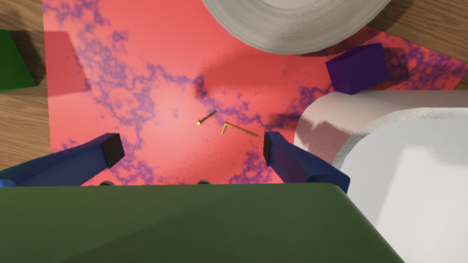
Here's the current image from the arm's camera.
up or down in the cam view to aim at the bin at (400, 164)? Down
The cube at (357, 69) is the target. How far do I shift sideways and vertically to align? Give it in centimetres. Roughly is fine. Right 14 centimetres and up 5 centimetres
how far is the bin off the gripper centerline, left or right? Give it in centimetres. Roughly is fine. Right 23 centimetres
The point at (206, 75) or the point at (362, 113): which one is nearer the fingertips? The point at (206, 75)
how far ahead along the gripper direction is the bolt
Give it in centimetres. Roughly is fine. 9 centimetres
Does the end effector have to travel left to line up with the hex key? No
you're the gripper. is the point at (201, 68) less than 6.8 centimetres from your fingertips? No
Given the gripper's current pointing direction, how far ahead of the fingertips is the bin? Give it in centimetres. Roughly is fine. 7 centimetres
